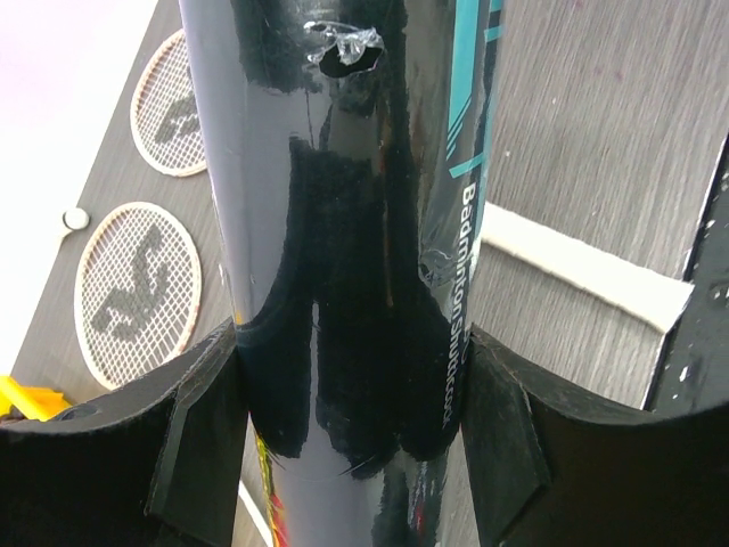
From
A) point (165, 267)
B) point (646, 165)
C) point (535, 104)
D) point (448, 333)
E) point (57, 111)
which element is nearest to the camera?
point (448, 333)

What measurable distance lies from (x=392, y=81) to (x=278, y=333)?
0.186 feet

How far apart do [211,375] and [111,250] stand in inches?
21.02

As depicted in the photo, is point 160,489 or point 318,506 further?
point 318,506

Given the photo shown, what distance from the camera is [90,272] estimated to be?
56.2cm

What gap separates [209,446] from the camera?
9.8 cm

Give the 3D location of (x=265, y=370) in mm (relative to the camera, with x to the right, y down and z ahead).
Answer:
(-24, 23, 107)

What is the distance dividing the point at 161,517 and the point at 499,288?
27.3cm

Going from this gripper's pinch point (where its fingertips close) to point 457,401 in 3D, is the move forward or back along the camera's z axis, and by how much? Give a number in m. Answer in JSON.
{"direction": "back", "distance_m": 0.030}

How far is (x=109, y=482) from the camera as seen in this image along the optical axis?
6.0 cm

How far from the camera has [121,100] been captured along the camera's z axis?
2.071ft

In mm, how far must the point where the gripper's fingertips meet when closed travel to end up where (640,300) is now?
192

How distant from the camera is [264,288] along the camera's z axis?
0.095m

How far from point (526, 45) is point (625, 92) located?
8.7 centimetres

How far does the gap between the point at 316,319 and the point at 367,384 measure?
0.020 m

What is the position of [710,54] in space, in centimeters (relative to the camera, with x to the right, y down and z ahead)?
(22.0, -14.2, 28.3)

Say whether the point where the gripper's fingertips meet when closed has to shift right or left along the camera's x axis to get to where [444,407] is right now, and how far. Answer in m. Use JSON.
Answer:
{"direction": "right", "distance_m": 0.024}

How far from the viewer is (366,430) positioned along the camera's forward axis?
4.25 inches

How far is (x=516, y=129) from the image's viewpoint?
0.334 m

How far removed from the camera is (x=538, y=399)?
81 mm

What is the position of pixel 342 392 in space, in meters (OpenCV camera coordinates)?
(-0.005, 0.027, 0.102)

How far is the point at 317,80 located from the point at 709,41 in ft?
1.099

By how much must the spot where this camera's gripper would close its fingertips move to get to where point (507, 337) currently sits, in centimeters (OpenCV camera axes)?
(10.0, 2.4, 15.5)

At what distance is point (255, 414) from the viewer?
0.396 feet

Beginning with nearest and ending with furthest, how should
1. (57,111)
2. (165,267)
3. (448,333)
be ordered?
(448,333) → (165,267) → (57,111)

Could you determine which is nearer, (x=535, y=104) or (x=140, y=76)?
(x=535, y=104)

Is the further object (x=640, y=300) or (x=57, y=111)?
(x=57, y=111)
